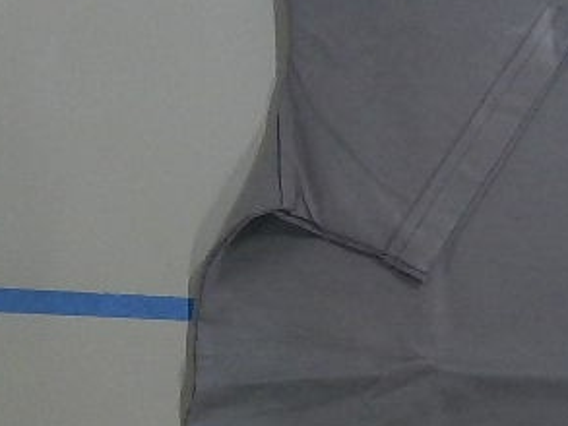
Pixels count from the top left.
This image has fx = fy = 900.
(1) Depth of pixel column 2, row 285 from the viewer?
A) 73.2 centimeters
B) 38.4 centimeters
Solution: B
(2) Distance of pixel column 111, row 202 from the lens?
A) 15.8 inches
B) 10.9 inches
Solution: A
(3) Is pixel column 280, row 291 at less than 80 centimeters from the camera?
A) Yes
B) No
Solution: A
